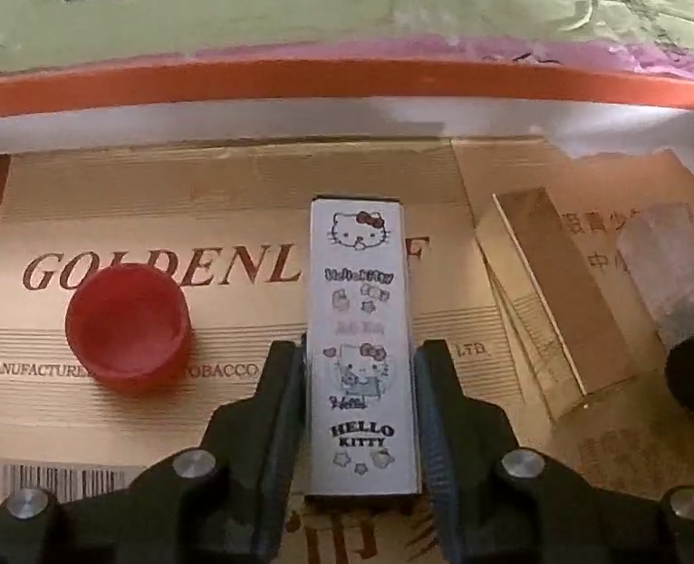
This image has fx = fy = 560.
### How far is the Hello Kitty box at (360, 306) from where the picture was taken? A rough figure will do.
~13 centimetres

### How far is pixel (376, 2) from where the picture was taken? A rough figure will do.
~21 centimetres

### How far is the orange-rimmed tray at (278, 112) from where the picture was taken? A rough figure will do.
~15 centimetres

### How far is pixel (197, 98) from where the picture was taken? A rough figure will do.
~15 centimetres

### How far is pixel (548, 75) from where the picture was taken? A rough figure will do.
~15 centimetres

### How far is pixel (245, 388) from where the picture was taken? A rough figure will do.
~13 centimetres

